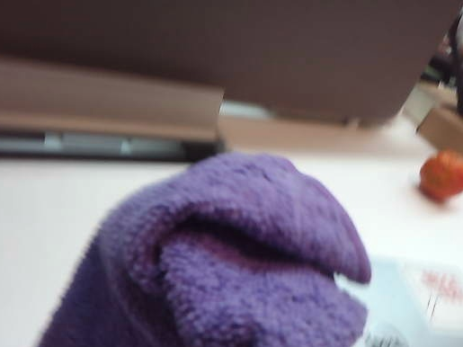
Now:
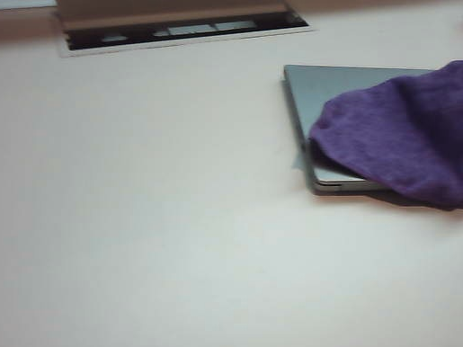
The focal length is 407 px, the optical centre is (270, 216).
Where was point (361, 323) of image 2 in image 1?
out of view
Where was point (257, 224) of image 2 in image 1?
out of view
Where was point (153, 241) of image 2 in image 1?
out of view
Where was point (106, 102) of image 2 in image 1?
out of view
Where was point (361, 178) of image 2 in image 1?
out of view
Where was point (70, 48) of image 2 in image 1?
out of view
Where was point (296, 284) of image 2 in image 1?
out of view
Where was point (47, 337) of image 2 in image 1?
out of view
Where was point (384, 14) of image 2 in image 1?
[327, 163]
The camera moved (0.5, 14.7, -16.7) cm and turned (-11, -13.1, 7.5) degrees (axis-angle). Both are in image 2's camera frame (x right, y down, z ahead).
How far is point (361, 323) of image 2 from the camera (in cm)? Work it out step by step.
Match in image 1: out of view, so can't triangulate
Depth ≈ 33.7 cm
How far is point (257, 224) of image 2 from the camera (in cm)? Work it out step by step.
Match in image 1: out of view, so can't triangulate
Depth ≈ 39.5 cm
